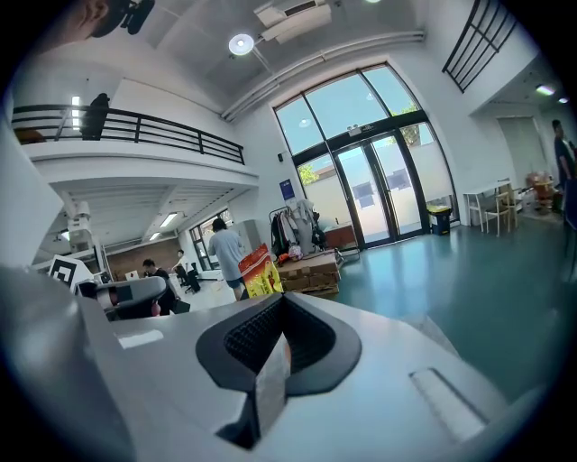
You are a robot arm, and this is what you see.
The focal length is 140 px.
The surface at [194, 116] lies at roughly 2.3 m from the camera.
The photo places the surface at [302, 100] at a depth of 2.8 m.
The distance of the surface at [300, 291] from the surface at [224, 158] is about 3.2 m.
Of the surface at [347, 190] and the surface at [300, 291], the more distant from the viewpoint is the surface at [347, 190].
In this image, the depth of the surface at [190, 162] is roughly 1.8 m.
